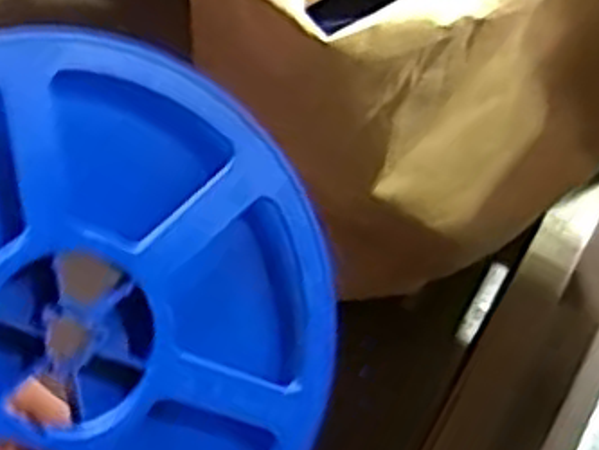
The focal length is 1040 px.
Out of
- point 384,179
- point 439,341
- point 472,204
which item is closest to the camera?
point 384,179

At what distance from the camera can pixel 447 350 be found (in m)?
0.89

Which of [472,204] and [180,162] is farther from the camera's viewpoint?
[472,204]

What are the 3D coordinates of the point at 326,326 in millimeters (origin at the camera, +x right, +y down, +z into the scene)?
(8, 33, 338)

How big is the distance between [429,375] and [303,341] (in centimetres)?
58.1

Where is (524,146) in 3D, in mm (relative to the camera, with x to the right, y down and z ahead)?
(132, -46, 643)

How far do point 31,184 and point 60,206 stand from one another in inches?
0.43

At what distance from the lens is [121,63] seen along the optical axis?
0.30 metres

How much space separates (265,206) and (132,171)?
0.04m

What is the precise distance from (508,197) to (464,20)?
0.24 meters

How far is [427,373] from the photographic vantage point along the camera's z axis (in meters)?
0.90

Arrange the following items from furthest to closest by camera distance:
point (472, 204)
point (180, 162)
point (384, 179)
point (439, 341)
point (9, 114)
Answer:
point (439, 341) > point (472, 204) > point (384, 179) > point (180, 162) > point (9, 114)

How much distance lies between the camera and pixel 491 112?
57.0 centimetres

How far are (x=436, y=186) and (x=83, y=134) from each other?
0.31 meters

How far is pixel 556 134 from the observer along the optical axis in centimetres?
65.4

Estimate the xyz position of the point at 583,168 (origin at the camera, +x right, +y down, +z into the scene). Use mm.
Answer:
(178, -36, 690)

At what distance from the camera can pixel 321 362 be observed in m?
0.34

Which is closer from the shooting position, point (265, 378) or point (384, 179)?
point (265, 378)

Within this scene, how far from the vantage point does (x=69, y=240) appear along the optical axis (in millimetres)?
299

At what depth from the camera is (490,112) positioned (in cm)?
56.5

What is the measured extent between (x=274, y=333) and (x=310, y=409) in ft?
0.09

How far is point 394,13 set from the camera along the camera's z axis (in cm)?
44.1

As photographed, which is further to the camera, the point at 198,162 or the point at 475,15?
the point at 475,15
